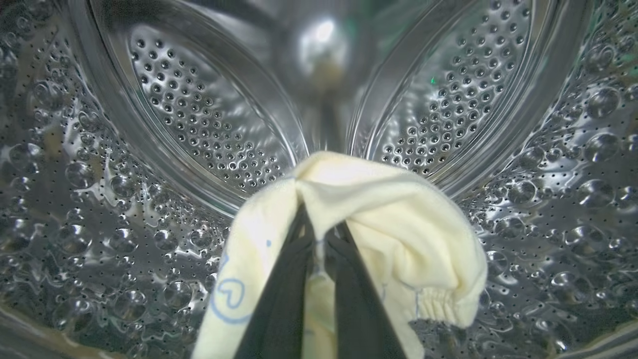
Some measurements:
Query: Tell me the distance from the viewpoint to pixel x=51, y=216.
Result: Pixel x=51, y=216 sits about 18.7 cm away.
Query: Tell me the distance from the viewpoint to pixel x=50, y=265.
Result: Pixel x=50, y=265 sits about 17.4 cm away.
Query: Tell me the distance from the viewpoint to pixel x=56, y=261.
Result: Pixel x=56, y=261 sits about 17.9 cm away.
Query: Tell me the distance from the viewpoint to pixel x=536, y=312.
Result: Pixel x=536, y=312 sits about 19.2 cm away.
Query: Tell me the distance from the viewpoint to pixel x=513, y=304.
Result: Pixel x=513, y=304 sits about 20.5 cm away.
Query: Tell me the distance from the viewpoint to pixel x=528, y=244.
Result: Pixel x=528, y=244 sits about 22.1 cm away.
